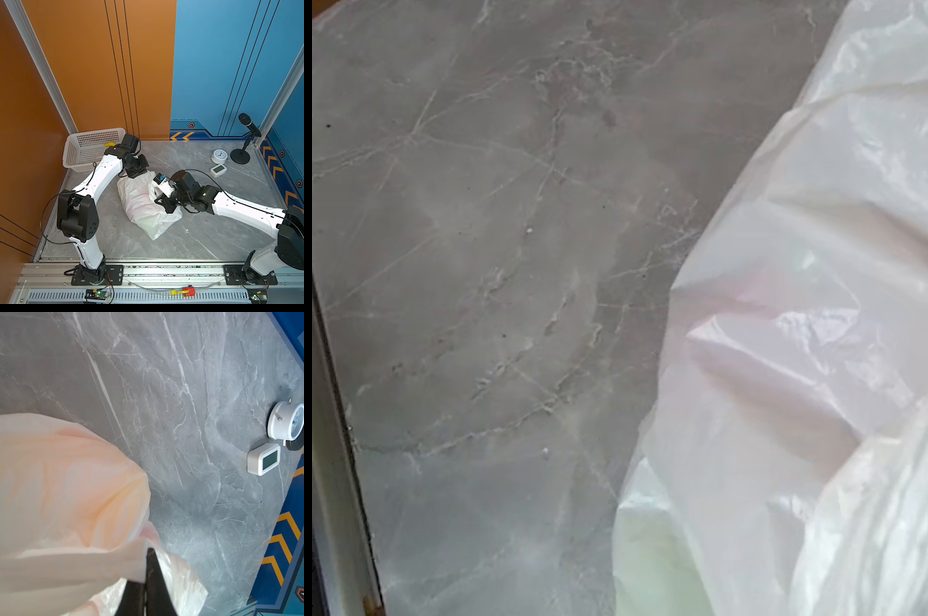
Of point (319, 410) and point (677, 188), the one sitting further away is point (319, 410).
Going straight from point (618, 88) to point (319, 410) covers 20 centimetres.
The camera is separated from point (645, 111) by 37 centimetres.
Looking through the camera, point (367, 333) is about 40 centimetres away.
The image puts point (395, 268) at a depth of 41 centimetres.
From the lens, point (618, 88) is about 39 centimetres away.
